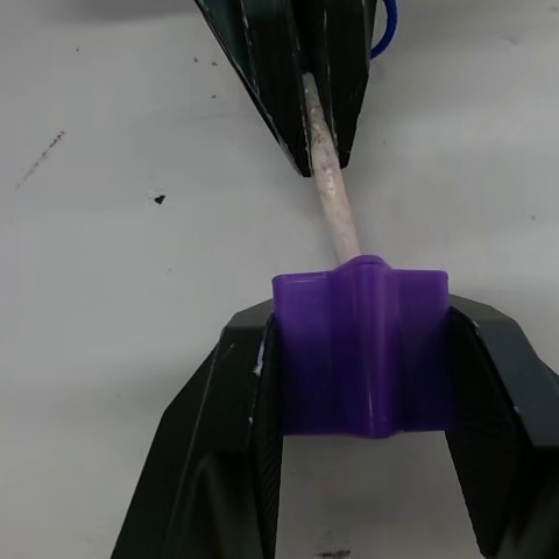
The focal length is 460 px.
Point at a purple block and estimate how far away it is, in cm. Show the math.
Position in the image: (361, 349)
Opposite edges: (358, 258), (372, 438)
Span in the image = √((372 - 358)² + (438 - 258)²) = 181 px
Actual span ≈ 2.9 cm
Depth = focal length × actual span / span in the image = 460 × 2.9 / 181 = 7.4 cm
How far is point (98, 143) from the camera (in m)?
0.115
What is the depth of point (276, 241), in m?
0.106
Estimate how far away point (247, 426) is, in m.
0.060
